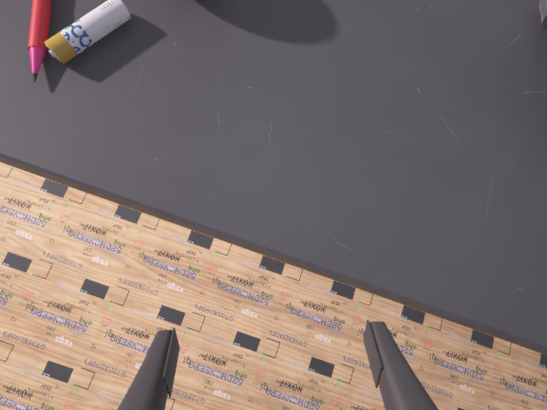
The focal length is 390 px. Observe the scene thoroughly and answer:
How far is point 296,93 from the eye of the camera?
0.242m

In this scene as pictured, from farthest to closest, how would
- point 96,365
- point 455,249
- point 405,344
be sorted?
point 405,344 → point 96,365 → point 455,249

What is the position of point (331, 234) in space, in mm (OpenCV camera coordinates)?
(34, 17, 227)

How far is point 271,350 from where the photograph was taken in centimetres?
87.4

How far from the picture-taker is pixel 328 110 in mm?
242

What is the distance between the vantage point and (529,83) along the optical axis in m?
0.265

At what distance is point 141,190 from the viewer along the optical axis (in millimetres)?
219

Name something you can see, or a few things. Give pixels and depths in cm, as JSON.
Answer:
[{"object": "pen", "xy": [40, 18], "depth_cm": 22.3}, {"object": "battery", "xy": [87, 29], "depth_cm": 22.0}]

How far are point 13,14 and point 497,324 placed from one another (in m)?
0.342

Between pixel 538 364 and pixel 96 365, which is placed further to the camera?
pixel 538 364

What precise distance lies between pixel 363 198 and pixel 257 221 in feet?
0.214

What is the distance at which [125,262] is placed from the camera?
87.4 centimetres

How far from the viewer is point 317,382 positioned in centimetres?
87.2

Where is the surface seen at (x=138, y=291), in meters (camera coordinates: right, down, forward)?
(-0.302, 0.193, 0.865)

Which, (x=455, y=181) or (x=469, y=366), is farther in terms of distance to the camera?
(x=469, y=366)

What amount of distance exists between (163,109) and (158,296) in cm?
71.6

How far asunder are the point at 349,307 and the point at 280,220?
74.8 cm

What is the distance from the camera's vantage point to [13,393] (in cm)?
79.7
